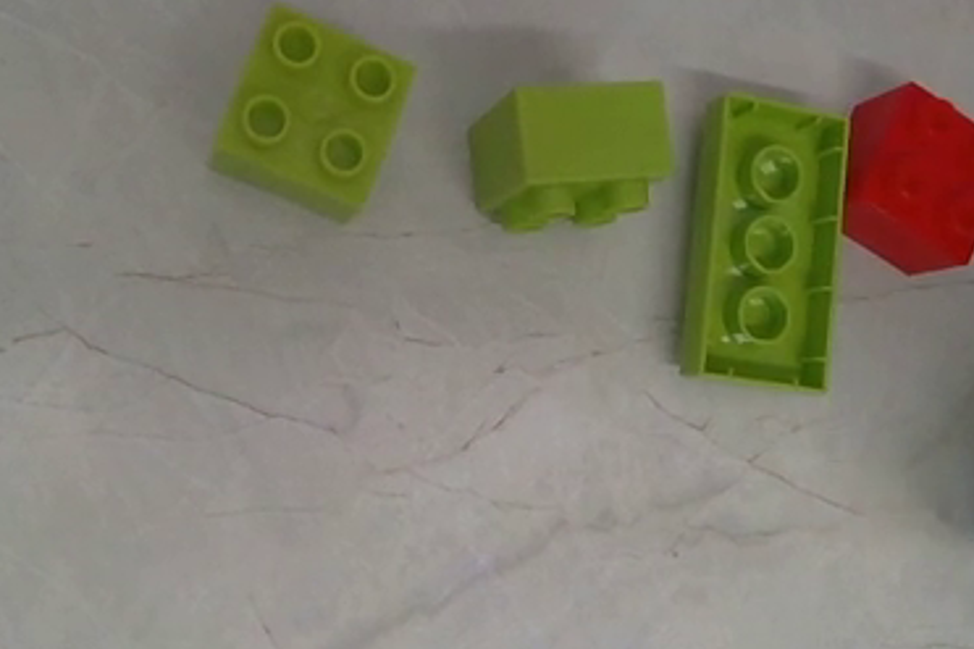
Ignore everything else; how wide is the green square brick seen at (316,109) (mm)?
It measures about 31 mm.

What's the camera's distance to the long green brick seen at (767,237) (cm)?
23.3 cm or so.

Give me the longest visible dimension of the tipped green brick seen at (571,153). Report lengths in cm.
I make the tipped green brick seen at (571,153) about 4.3 cm.

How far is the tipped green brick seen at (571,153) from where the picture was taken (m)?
0.199 m from the camera.

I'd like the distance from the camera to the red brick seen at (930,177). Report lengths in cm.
Close to 23.0 cm.

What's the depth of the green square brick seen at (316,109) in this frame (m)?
I'd say 0.201 m.

